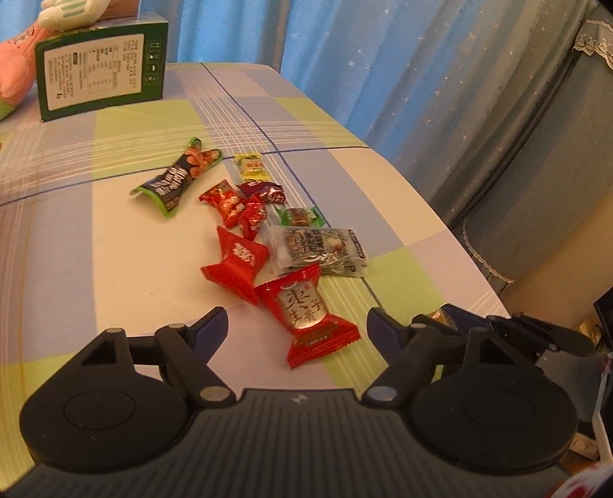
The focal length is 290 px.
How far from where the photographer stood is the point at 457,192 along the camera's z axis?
3.771 ft

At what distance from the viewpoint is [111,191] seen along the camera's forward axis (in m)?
0.231

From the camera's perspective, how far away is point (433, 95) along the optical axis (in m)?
0.806

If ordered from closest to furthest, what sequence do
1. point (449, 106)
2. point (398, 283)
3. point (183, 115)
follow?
1. point (398, 283)
2. point (183, 115)
3. point (449, 106)

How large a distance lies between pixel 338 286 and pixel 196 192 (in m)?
0.160

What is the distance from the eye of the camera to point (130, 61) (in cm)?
28.9

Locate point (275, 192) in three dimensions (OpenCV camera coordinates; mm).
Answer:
(-22, -48, 271)

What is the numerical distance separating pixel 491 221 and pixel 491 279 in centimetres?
25.9

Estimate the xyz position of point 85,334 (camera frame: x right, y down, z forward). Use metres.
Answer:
(-0.147, 0.063, 0.148)

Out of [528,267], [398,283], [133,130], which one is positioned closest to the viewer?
[398,283]

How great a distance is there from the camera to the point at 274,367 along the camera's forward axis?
0.179 meters

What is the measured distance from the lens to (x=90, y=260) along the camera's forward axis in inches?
7.21

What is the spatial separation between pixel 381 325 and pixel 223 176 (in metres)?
0.230

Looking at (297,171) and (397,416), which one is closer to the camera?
(397,416)

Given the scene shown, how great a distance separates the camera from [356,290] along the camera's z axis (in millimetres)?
241

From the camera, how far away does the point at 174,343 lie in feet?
0.271

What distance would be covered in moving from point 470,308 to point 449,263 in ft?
0.197

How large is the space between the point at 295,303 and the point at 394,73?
84.2 cm

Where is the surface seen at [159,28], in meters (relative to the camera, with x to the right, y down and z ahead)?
(-0.193, -0.296, 0.277)

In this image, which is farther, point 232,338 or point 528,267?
point 528,267

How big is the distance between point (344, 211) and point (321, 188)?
1.54 inches

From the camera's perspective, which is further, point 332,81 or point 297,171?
point 332,81

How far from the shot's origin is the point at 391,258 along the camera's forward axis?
0.278 metres
